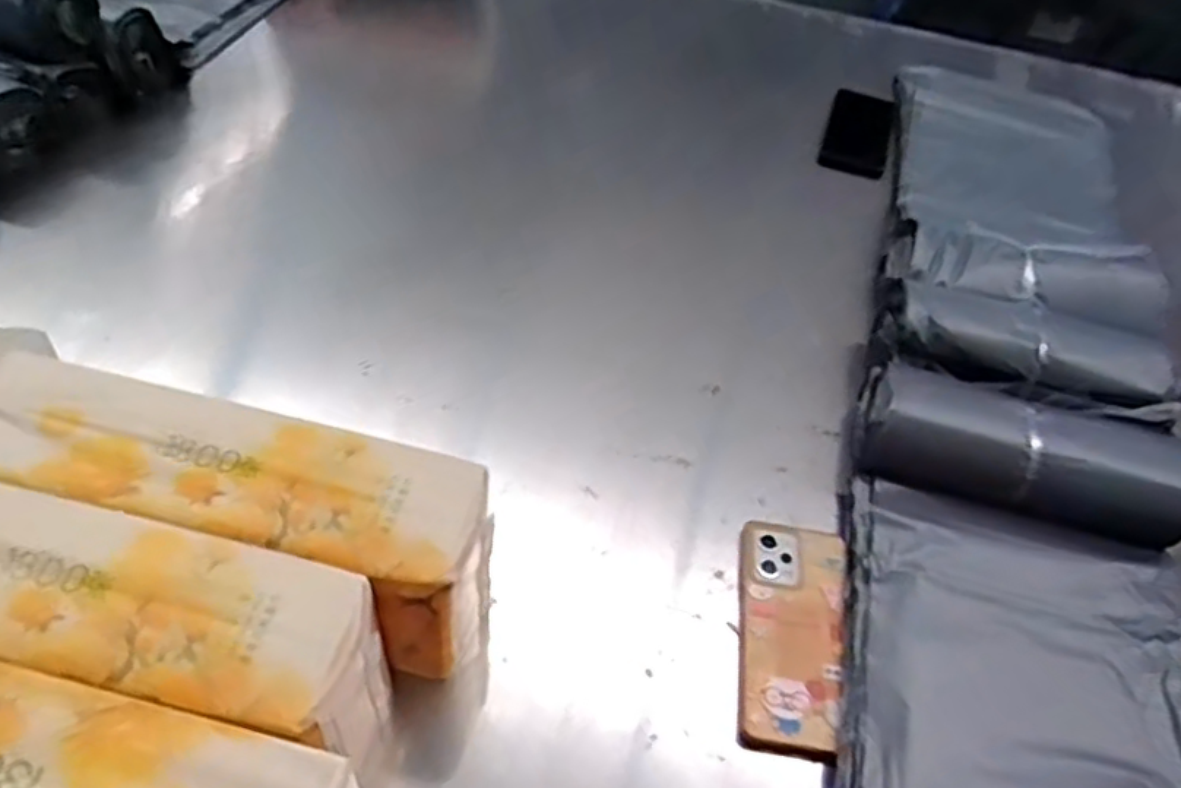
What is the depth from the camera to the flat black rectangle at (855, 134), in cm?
100.2
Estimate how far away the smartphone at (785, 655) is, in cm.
58.8
